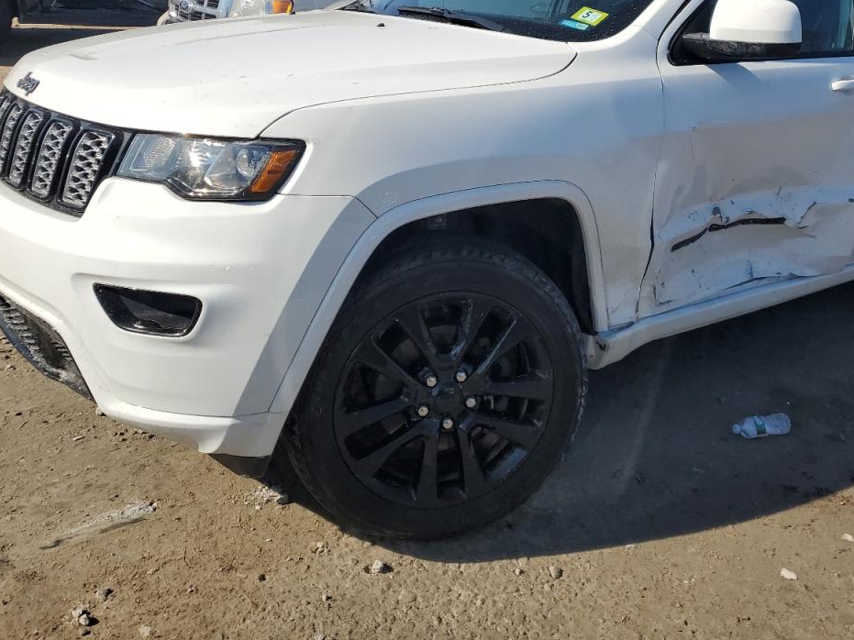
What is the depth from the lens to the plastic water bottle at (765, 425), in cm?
361.1
